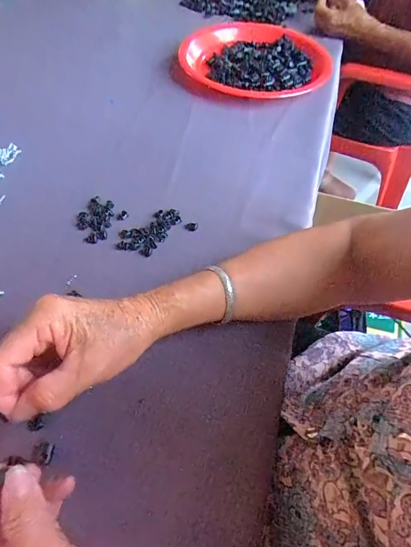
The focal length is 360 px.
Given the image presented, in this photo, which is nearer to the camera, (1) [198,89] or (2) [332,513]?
(2) [332,513]

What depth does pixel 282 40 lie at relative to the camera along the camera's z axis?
26.05 inches

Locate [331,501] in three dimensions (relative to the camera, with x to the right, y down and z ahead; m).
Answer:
(0.091, 0.165, 0.257)

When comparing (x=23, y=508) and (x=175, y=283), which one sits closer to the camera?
(x=23, y=508)

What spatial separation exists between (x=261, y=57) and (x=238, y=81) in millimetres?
78

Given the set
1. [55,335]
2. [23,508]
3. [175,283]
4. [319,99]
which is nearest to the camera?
[23,508]

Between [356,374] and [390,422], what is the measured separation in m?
0.115

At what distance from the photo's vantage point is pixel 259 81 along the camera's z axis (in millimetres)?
583

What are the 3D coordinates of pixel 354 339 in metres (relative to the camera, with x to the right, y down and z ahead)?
(0.177, 0.078, 0.422)

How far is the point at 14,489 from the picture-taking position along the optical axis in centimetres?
20.0

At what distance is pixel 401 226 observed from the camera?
31.7cm

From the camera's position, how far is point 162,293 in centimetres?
28.9

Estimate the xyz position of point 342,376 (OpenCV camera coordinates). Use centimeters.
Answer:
(13.4, 10.0, 34.5)

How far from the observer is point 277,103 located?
545mm

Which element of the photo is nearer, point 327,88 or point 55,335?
point 55,335

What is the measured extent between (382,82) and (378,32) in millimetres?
90

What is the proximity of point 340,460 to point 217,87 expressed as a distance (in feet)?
1.722

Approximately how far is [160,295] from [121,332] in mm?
48

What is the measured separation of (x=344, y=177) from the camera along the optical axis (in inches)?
53.51

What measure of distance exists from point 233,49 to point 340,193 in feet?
1.788

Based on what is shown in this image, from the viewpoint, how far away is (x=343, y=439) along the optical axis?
267 millimetres

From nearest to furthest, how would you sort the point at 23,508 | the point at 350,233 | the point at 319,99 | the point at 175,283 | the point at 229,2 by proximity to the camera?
the point at 23,508 → the point at 175,283 → the point at 350,233 → the point at 319,99 → the point at 229,2

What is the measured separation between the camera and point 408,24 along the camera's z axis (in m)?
0.697
